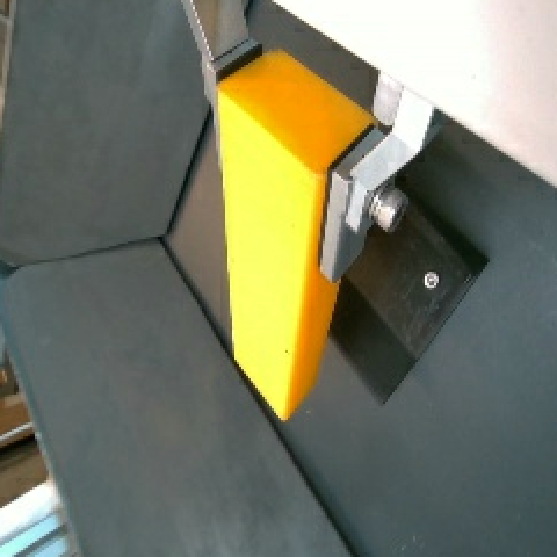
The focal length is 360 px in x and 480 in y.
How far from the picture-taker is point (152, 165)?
425 mm

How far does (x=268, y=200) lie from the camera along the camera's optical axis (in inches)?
5.49

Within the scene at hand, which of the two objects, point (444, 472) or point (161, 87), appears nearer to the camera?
point (444, 472)

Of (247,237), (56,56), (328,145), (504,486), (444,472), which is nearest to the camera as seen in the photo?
(328,145)

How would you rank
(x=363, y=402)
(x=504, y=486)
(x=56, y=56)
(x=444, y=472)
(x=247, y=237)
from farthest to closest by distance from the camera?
(x=56, y=56)
(x=363, y=402)
(x=444, y=472)
(x=504, y=486)
(x=247, y=237)

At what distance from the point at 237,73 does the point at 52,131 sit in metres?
0.373

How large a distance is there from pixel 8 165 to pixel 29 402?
0.213 meters

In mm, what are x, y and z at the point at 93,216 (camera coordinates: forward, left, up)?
(453, 235, 59)

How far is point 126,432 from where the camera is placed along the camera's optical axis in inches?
15.26

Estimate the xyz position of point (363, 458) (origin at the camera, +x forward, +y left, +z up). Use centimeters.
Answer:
(33.2, -7.7, -12.3)

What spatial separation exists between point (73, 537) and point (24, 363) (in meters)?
0.168

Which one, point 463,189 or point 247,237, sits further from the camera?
point 463,189

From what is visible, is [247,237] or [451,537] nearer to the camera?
[247,237]

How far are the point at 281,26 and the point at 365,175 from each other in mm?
286

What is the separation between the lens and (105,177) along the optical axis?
0.431 m

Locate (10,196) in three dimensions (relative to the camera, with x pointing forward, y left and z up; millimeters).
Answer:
(439, 334, 77)

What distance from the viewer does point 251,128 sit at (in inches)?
5.00

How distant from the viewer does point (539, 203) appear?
0.241 meters

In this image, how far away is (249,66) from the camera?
138mm

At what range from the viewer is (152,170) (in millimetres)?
427

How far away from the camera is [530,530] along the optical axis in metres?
0.260

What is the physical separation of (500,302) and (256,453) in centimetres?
24.4

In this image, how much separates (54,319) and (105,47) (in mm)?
252
